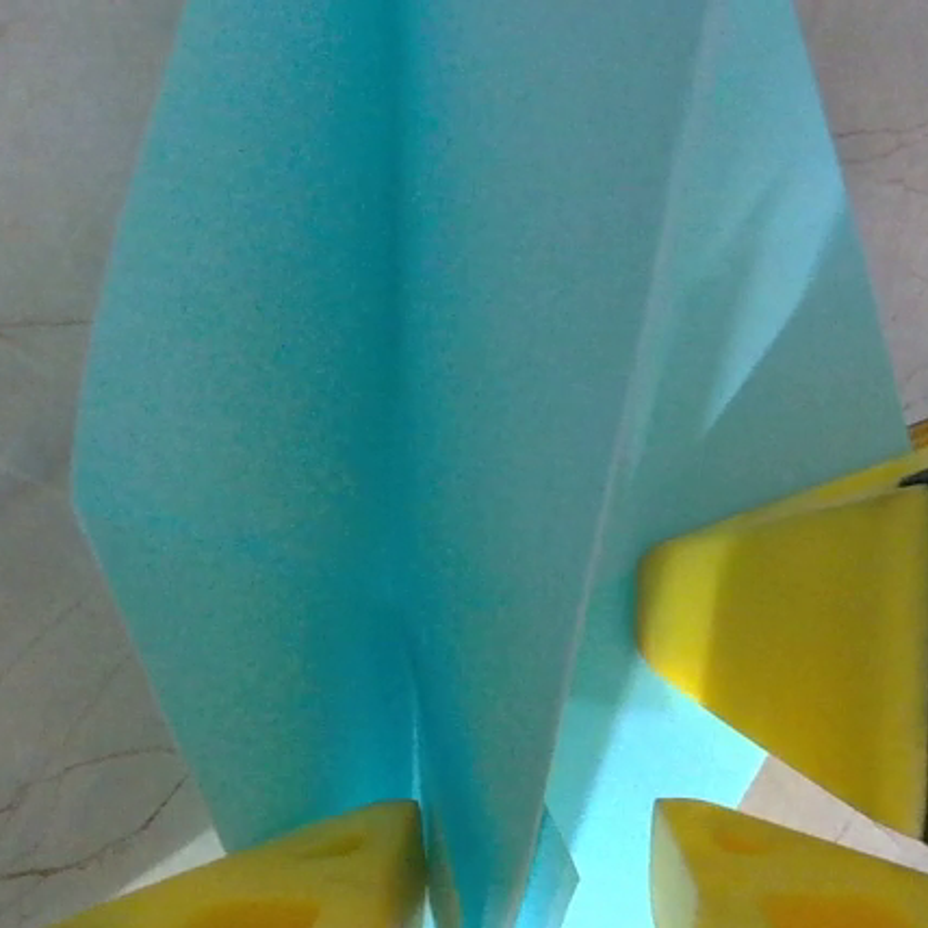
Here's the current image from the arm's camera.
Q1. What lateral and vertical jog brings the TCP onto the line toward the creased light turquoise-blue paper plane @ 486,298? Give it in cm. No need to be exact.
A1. 1 centimetre left; 5 centimetres up

